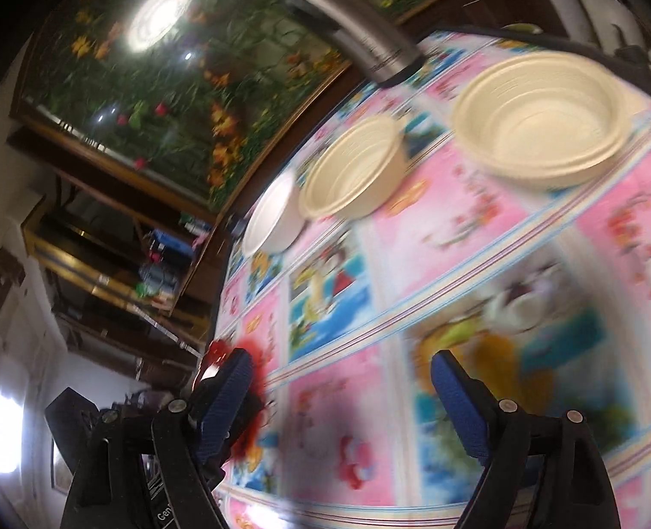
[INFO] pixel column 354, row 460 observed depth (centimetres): 15.5
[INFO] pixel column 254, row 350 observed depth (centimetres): 35.5
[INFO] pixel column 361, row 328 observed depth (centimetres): 21.7
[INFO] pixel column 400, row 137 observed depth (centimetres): 21.7
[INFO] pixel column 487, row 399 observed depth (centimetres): 6.8
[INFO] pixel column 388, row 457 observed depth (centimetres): 13.7
